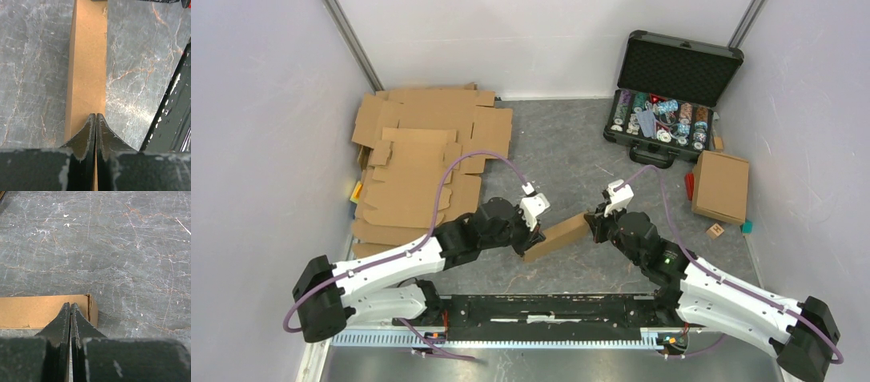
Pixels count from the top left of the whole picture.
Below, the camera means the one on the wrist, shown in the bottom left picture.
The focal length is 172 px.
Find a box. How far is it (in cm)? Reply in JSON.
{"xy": [4, 310], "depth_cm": 16.4}
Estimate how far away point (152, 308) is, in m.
0.268
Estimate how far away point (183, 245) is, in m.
0.291
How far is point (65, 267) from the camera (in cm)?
31.9
